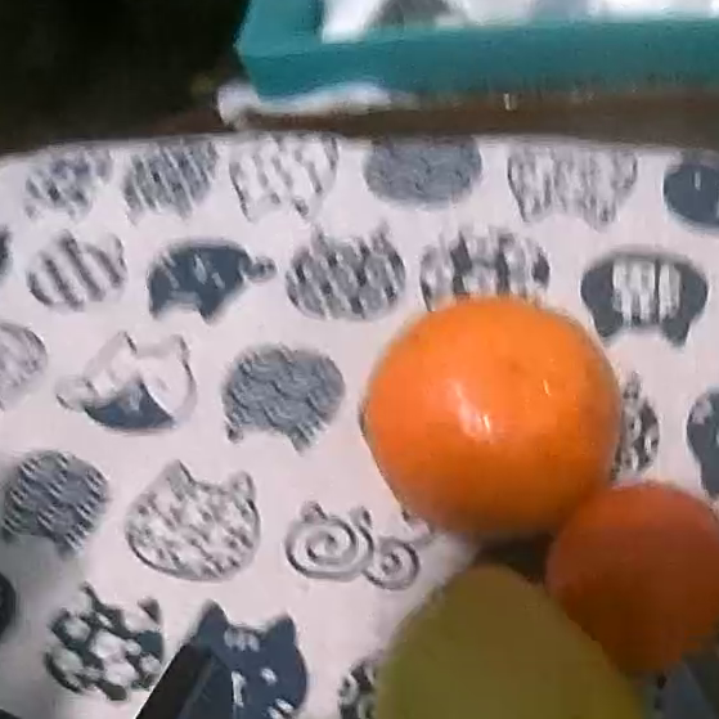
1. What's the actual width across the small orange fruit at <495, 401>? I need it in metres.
0.061 m
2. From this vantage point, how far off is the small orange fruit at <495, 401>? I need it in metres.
0.180 m
